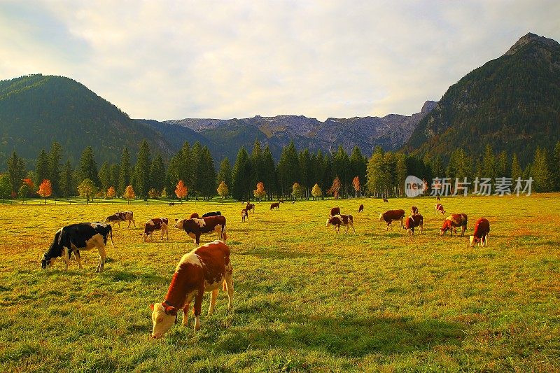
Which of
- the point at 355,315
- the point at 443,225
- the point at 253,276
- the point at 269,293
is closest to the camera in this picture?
the point at 355,315

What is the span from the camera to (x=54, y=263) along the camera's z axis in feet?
45.6

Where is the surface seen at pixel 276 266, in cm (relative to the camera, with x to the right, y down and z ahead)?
(-15, 377, 1395)

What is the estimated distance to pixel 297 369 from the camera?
5.74m

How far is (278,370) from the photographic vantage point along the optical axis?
225 inches

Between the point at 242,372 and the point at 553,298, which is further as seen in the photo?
the point at 553,298

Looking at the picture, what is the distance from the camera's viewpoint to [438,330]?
7.42 m

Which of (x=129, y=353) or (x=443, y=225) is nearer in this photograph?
(x=129, y=353)

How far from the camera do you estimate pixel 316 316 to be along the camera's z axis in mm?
8352

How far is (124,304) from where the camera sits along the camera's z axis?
30.3ft

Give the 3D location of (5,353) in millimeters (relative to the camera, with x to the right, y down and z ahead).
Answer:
(-5865, 3556, 6301)

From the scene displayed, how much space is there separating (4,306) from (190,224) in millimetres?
9820

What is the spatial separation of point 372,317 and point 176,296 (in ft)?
17.5

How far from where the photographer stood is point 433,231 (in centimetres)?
2439

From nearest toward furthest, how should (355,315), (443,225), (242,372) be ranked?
(242,372) → (355,315) → (443,225)

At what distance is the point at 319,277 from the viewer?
40.1 ft

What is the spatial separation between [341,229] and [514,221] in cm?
1798

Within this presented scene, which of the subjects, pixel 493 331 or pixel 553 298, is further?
pixel 553 298

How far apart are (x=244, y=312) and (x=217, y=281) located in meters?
1.30

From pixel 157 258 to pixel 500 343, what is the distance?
14.5 m

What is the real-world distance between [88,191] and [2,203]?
15742 millimetres

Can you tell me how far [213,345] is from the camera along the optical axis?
6.74 metres

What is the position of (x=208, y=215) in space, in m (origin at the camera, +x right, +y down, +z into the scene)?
(-6.80, 2.72, 27.95)
